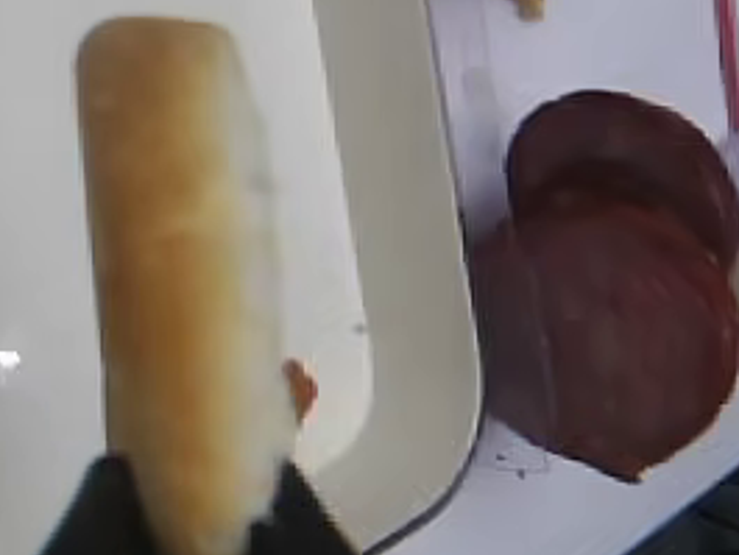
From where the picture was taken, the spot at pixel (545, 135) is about 33.8 cm away.
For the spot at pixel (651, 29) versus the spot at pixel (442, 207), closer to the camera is the spot at pixel (442, 207).
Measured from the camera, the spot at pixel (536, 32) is 36.8 cm away.
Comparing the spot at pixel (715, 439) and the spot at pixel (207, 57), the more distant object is the spot at pixel (715, 439).
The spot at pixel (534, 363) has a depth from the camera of 31.8 cm.
